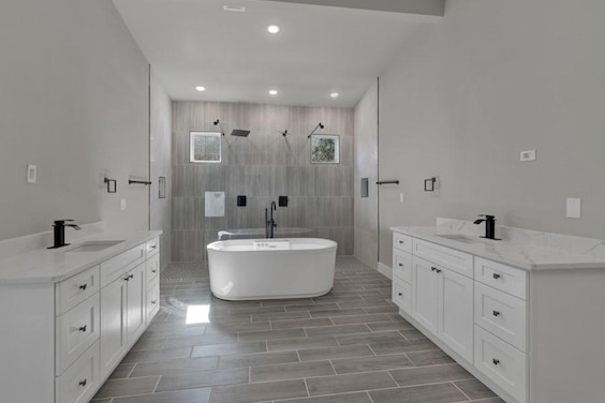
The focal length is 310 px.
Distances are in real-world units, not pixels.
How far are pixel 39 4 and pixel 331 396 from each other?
3128mm

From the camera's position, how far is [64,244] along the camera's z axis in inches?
84.2

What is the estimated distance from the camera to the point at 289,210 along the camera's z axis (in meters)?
6.14

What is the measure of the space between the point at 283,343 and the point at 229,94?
443 cm

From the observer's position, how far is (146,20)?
3382 mm

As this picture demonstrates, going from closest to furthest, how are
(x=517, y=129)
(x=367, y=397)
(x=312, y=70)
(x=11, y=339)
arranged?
(x=11, y=339), (x=367, y=397), (x=517, y=129), (x=312, y=70)

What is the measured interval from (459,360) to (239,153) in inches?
190

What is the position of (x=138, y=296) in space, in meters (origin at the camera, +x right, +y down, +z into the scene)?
(-1.34, 0.77, 2.58)

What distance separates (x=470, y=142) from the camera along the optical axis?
2.87 metres

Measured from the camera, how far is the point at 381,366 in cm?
233

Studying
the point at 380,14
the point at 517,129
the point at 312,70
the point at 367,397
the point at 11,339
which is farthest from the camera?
the point at 312,70

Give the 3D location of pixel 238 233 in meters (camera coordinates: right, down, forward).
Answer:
(-1.09, 0.53, 5.33)

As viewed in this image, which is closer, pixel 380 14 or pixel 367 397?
pixel 367 397

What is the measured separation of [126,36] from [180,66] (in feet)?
3.29

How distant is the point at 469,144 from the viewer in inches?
114

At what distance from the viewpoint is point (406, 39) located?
3924mm

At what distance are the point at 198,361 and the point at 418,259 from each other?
1.99 metres

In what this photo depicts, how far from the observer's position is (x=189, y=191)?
5880 mm

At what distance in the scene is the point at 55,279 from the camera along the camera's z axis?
1409 millimetres

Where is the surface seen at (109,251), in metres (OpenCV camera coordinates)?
(-1.25, 0.32, 2.03)

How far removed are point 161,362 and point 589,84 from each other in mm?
3376

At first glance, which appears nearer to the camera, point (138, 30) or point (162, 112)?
point (138, 30)

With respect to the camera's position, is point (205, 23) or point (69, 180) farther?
point (205, 23)
